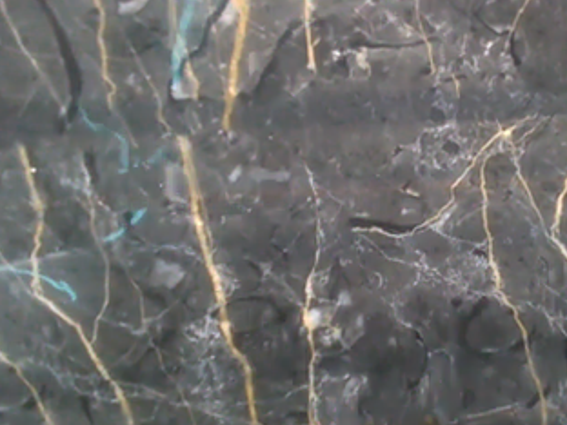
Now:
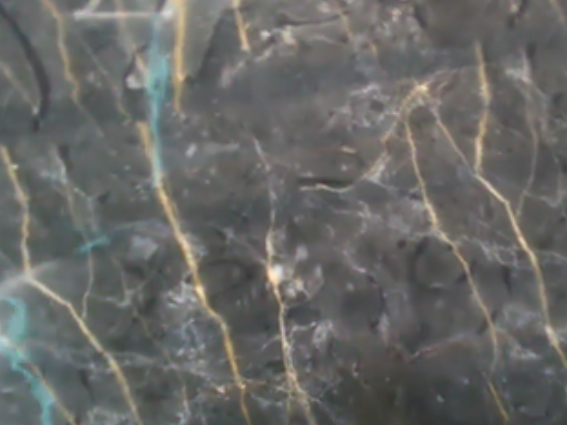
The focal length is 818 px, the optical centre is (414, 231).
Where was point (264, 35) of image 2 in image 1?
[335, 55]
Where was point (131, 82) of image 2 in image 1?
[177, 91]
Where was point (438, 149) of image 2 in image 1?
[514, 203]
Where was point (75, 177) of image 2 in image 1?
[100, 188]
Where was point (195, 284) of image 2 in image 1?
[221, 319]
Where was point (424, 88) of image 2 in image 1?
[507, 133]
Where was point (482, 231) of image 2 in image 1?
[549, 298]
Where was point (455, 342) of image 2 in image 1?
[500, 413]
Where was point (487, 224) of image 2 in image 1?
[556, 291]
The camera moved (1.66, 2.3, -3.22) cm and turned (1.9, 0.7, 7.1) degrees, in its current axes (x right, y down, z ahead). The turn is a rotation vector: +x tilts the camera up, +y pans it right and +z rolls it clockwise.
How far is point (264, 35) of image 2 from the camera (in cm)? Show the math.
Match in image 1: (335, 55)
Lens distortion: small
Corrected for the turn = (335, 55) rotated by (-1.9, -0.7, -7.1) degrees = (306, 95)
Disparity in y = 95 - 35 = 60 px
Pixels from centre = 95 - 231 = -136 px
Depth = (focal length * move down - pixels from centre * move ahead) / disparity = (818 * 2.3 - (-136) * (-3.22)) / 60 = (1881.4 - 437.92) / 60 = 1443.48 / 60 = 24.1 cm
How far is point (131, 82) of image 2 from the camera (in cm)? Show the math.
Match in image 1: (177, 91)
Lens distortion: small
Corrected for the turn = (177, 91) rotated by (-1.9, -0.7, -7.1) degrees = (153, 149)
Disparity in y = 149 - 82 = 67 px
Pixels from centre = 149 - 231 = -82 px
Depth = (focal length * move down - pixels from centre * move ahead) / disparity = (818 * 2.3 - (-82) * (-3.22)) / 67 = (1881.4 - 264.04) / 67 = 1617.36 / 67 = 24.1 cm
